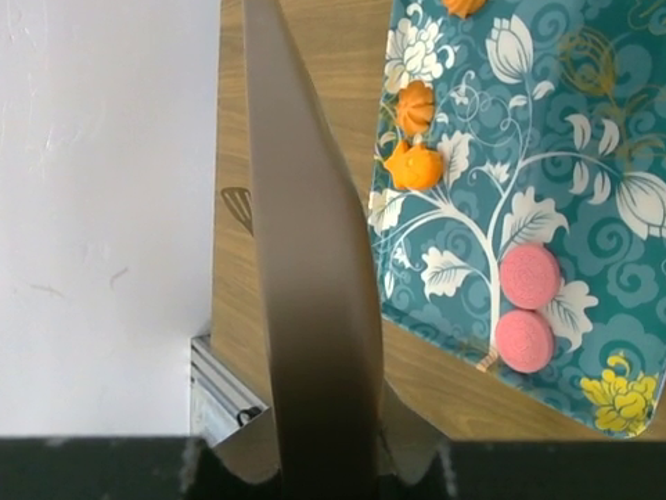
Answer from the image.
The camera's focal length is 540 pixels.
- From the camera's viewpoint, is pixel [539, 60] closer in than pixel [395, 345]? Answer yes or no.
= Yes.
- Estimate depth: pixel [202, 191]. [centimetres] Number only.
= 81.6
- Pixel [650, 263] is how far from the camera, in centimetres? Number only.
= 30.8
